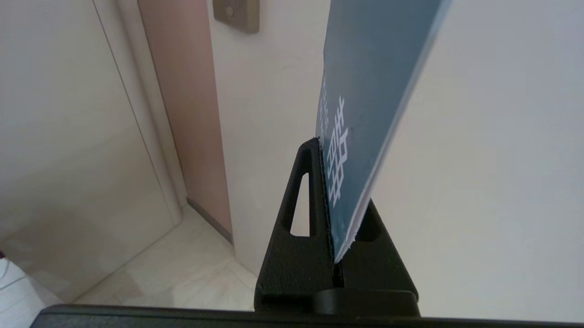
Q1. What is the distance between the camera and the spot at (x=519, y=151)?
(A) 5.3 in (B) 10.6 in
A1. B

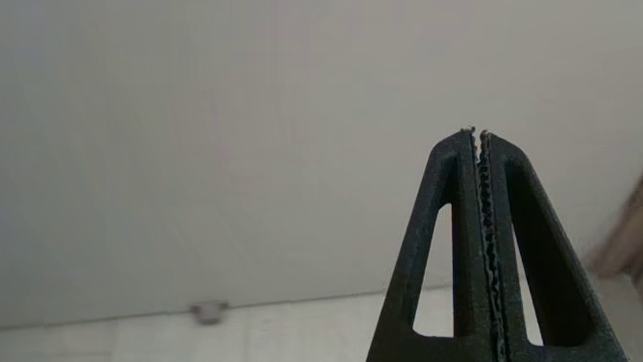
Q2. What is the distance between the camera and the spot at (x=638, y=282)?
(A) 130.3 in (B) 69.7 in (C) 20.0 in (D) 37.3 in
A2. D

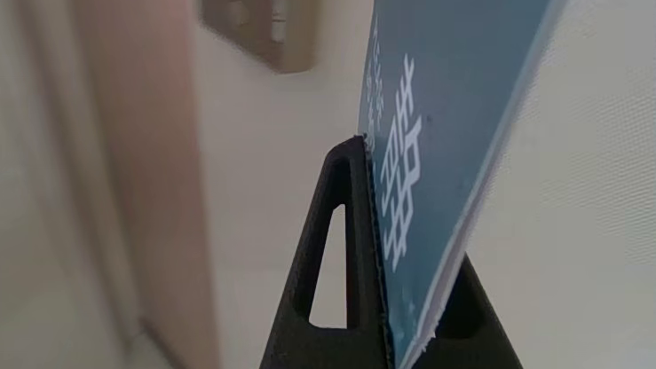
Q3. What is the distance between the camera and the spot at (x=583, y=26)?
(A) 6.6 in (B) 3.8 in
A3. A

